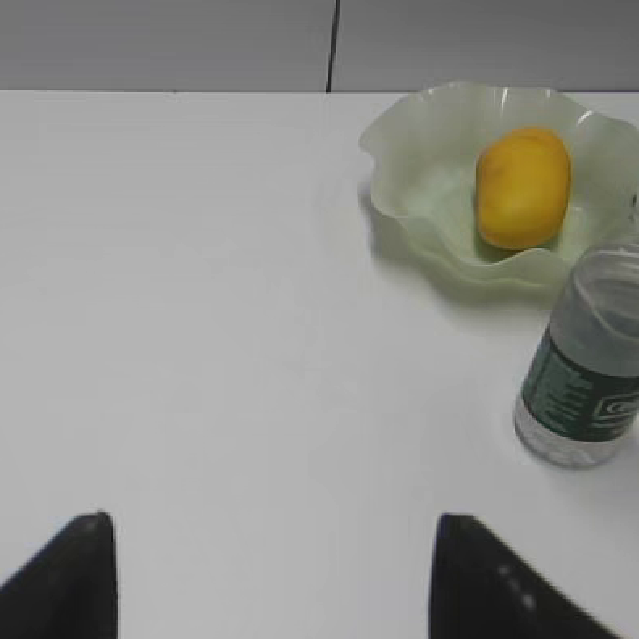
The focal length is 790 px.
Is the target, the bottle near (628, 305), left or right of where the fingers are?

right

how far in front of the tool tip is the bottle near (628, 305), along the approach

237 millimeters

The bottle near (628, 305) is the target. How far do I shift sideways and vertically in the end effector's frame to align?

right: 162 millimeters, down: 32 millimeters

